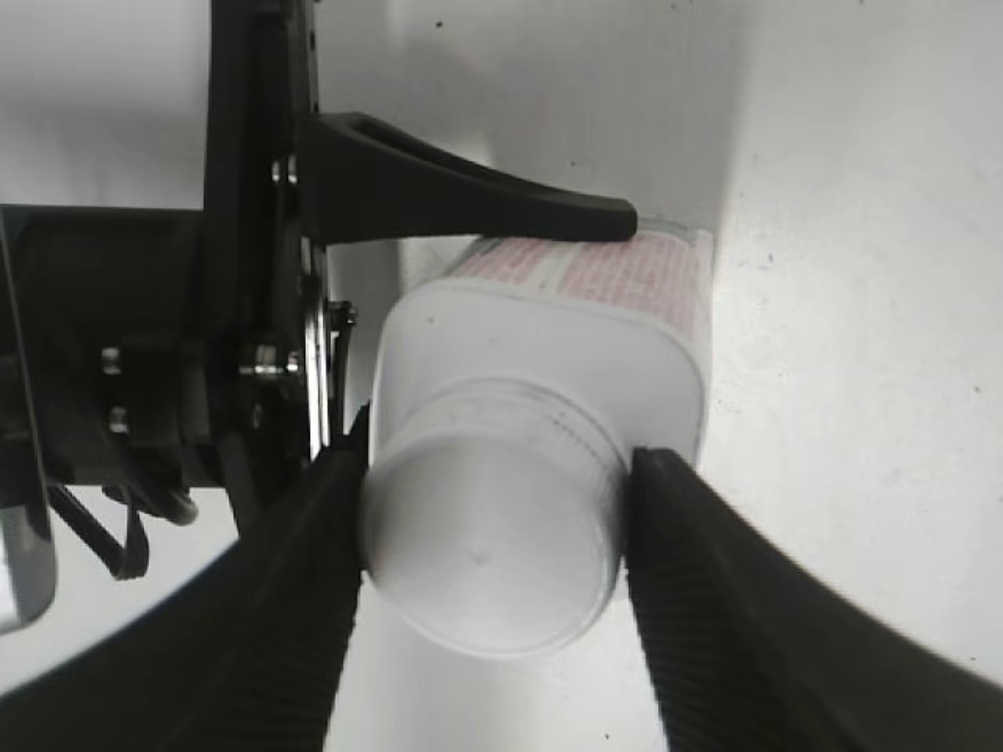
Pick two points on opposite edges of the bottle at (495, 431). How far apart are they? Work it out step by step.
True size ≈ 5.4 cm
Edge pixels: (372, 418), (696, 453)
Size in pixels = √((696 − 372)² + (453 − 418)²) = 326 px
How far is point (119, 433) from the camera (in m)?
0.146
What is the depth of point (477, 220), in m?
0.155
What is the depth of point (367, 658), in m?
0.296
